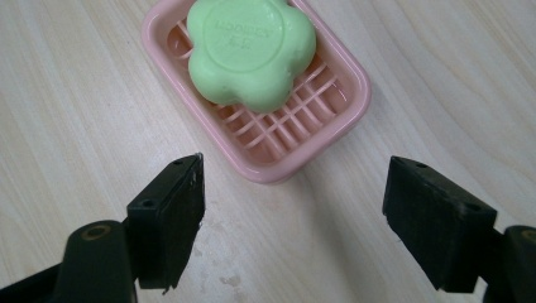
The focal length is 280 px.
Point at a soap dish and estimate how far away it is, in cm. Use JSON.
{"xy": [271, 142], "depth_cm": 16.5}
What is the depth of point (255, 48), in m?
0.127
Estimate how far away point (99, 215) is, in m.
0.182
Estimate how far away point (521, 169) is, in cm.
15.7
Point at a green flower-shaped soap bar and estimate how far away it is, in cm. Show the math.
Location: (252, 34)
Edge pixels: (191, 56), (312, 56)
Apparent size = 312 - 191 = 121 px
Real size ≈ 6.0 cm
Depth = focal length × real size / apparent size = 280 × 6.0 / 121 = 13.9 cm
